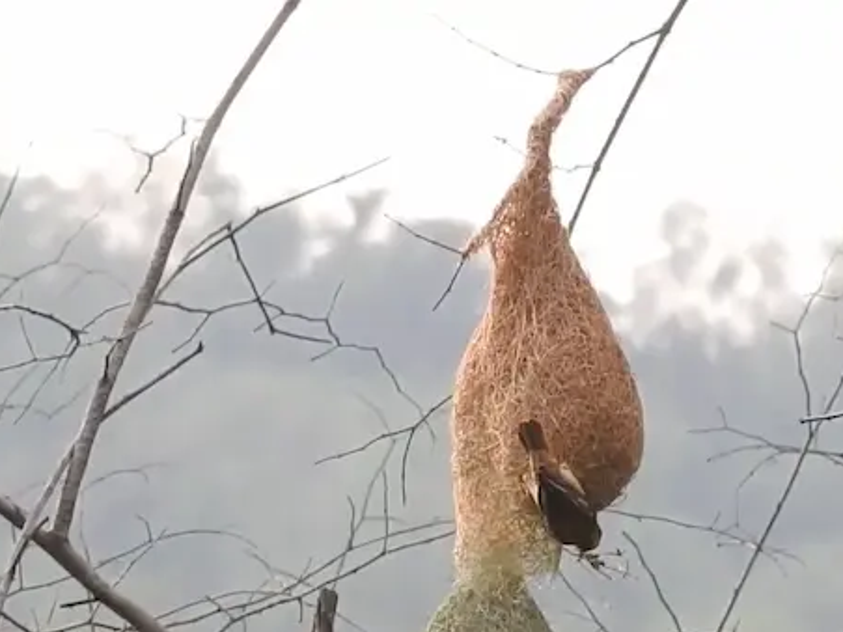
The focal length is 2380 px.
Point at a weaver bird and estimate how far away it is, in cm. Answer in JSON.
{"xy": [558, 493], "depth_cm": 215.8}
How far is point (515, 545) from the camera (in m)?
2.25
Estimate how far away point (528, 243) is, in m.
2.24
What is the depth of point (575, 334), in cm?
221.7
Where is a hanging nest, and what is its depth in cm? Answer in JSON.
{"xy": [538, 373], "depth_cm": 219.4}
